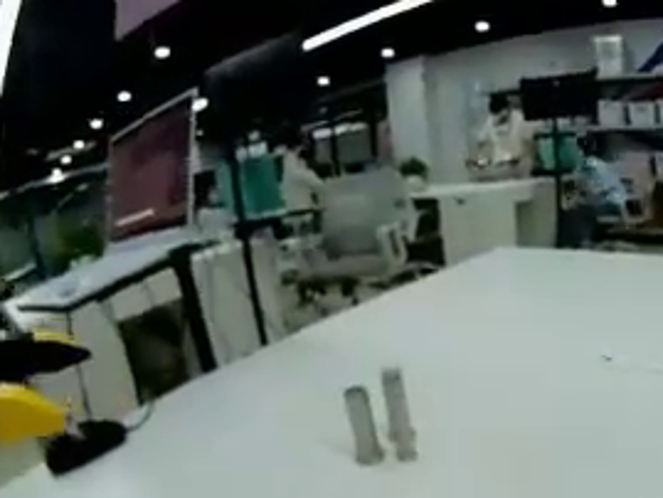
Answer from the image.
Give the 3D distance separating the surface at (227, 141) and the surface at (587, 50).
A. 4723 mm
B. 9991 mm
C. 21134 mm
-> A
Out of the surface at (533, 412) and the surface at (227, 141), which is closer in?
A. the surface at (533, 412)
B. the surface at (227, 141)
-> A
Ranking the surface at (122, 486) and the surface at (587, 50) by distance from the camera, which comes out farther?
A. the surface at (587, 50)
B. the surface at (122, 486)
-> A
